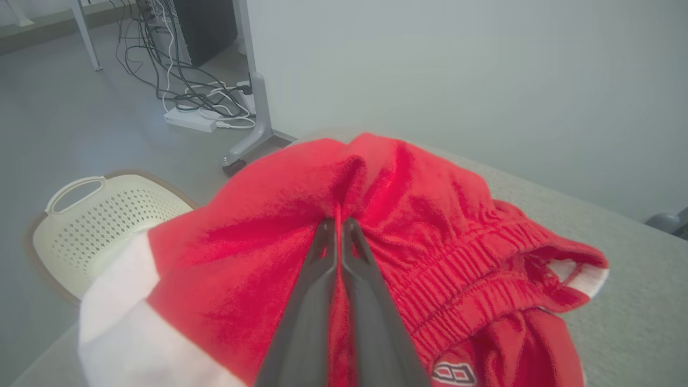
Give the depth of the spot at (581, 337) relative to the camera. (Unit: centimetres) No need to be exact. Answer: 16 cm
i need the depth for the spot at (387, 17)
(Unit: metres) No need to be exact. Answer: 0.44 m
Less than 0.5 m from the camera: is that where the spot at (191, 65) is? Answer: no
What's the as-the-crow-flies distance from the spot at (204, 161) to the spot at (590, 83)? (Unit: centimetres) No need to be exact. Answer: 91 cm
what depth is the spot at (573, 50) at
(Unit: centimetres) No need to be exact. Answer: 37 cm
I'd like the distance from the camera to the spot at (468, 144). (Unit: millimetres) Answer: 531 mm
